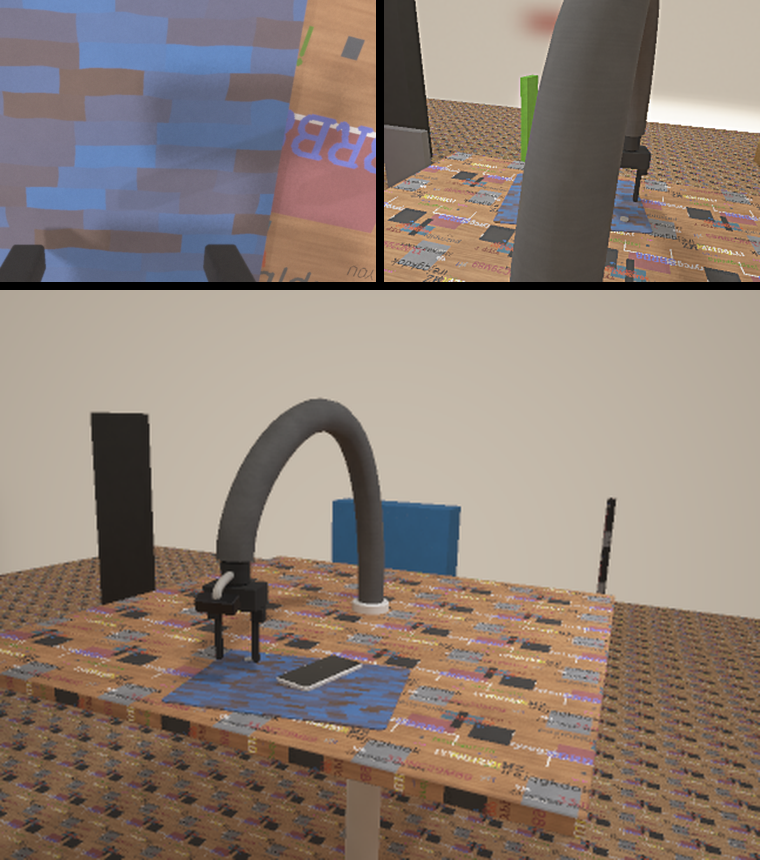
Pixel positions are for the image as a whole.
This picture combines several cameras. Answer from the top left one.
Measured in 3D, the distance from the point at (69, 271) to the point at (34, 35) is 9.4 centimeters.
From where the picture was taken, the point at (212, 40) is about 12.2 centimeters away.
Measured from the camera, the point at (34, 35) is 11.1 centimeters away.
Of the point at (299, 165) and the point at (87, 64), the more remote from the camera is the point at (299, 165).
